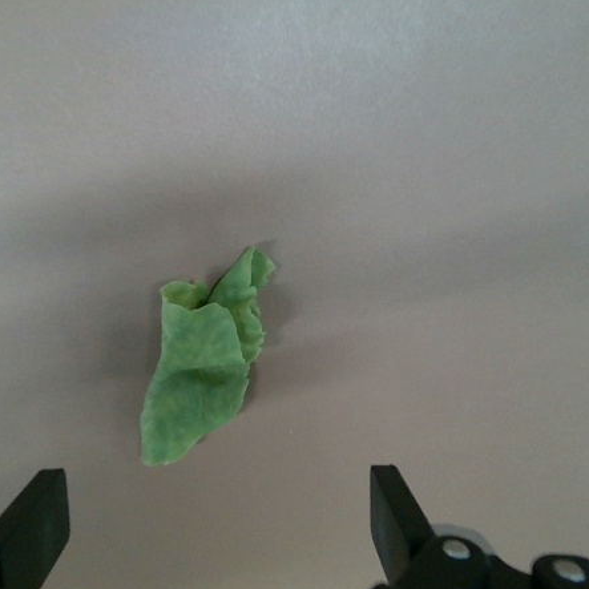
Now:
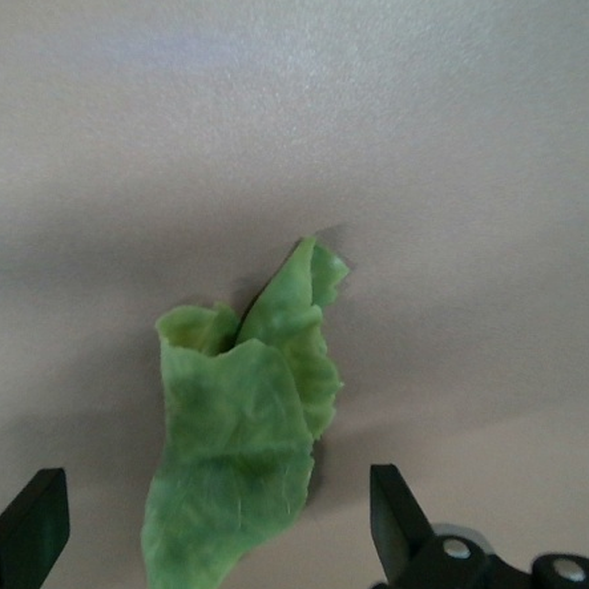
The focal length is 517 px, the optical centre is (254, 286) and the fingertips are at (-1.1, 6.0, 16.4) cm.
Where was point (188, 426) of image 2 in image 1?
[174, 349]
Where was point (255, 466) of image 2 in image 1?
[212, 378]
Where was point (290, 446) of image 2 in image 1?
[233, 367]
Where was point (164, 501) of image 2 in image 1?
[156, 394]
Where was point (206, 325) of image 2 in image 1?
[189, 292]
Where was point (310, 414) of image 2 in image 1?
[245, 349]
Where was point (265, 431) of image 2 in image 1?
[218, 357]
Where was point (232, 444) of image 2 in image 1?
[198, 362]
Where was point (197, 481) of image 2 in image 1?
[177, 384]
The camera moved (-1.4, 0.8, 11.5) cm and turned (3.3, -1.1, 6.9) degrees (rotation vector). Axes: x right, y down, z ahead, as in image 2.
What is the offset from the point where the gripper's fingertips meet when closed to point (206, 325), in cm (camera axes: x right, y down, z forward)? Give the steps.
In image 1: (189, 292)
Lens distortion: small
Corrected for the turn = (189, 292) rotated by (-3.3, 1.1, -6.9) degrees = (202, 329)
Disparity in x = 202 - 206 = -4 px, too small to triangulate
Depth ≈ 16.3 cm
Right of the camera = (x - centre x) × depth / focal length = (206 - 254) × 16.3 / 517 = -1.5 cm
Down from the camera = (y - centre y) × depth / focal length = (325 - 286) × 16.3 / 517 = 1.2 cm
From the fingertips = (right, down, depth) - fingertips = (-1.5, 1.2, 16.3) - (-1.1, 6.0, 16.4) = (-0.4, -4.8, -0.1) cm
Is that point where the fingertips would close? no
